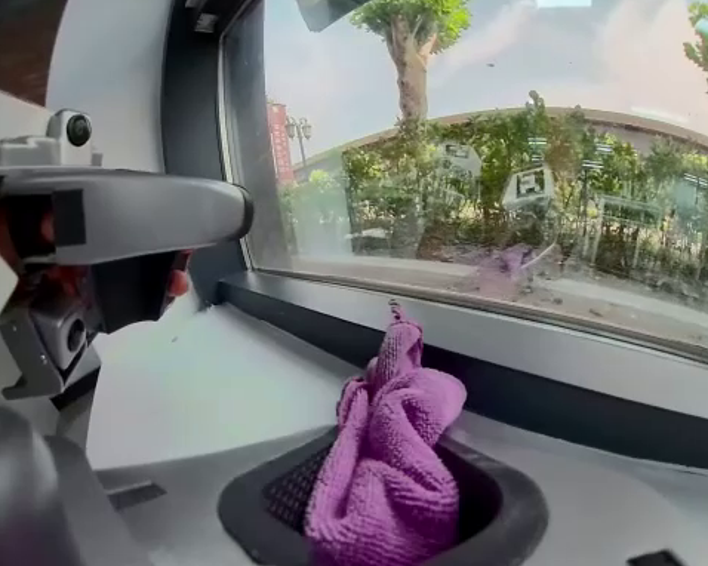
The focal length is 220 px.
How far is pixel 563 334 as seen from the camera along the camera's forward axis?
124 mm

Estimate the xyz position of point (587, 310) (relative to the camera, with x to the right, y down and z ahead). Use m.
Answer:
(0.194, 0.017, 0.127)

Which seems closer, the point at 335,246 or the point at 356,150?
the point at 356,150

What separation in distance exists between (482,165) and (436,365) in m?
0.18

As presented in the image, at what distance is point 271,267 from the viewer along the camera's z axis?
48.7 cm

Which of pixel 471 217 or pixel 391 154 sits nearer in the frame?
pixel 471 217

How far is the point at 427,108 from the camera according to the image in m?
0.19

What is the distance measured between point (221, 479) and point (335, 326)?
165mm

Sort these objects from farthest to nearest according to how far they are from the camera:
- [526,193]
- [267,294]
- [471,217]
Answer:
[267,294]
[471,217]
[526,193]

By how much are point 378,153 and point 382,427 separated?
266mm

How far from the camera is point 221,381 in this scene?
228 mm

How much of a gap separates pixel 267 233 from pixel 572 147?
497 millimetres

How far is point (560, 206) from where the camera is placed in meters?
0.13

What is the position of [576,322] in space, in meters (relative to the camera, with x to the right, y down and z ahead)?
(0.181, 0.027, 0.128)

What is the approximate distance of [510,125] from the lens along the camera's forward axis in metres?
0.14

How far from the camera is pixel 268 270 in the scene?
460mm

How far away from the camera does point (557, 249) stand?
14.2 centimetres
